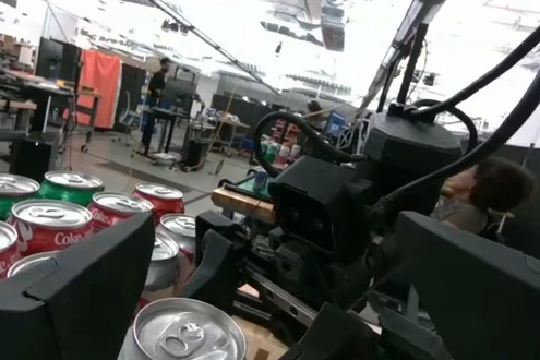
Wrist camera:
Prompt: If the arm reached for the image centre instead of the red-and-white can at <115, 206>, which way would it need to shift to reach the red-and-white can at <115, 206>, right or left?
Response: left

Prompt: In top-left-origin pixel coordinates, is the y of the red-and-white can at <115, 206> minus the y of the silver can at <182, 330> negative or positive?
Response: negative

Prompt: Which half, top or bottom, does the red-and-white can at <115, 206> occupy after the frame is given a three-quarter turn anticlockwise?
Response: top

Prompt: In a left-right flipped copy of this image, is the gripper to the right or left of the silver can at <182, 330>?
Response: left

